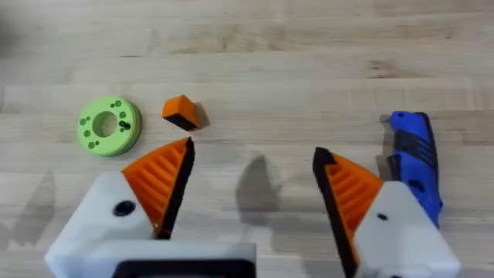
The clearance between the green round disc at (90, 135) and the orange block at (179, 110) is 6.9 cm.
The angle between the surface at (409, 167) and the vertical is 70°.
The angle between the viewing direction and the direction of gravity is 12°.
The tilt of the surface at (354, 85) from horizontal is 0°.
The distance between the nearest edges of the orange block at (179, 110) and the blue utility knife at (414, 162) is 24.1 cm.
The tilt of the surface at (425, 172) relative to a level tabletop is 6°.
